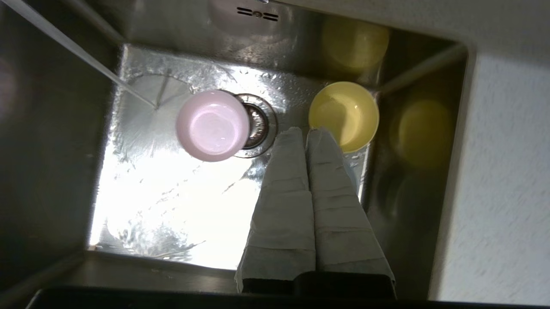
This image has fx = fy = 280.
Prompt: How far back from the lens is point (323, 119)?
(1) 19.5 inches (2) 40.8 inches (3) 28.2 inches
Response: 1

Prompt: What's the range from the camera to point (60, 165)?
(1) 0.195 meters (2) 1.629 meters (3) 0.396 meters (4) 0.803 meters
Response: 3

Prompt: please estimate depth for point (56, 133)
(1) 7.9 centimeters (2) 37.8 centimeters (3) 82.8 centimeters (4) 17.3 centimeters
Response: 2

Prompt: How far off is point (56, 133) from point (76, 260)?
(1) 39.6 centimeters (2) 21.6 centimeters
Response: 2

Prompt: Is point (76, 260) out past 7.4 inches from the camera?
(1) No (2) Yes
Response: 2

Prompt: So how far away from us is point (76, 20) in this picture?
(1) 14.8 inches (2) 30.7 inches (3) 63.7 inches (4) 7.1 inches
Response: 1

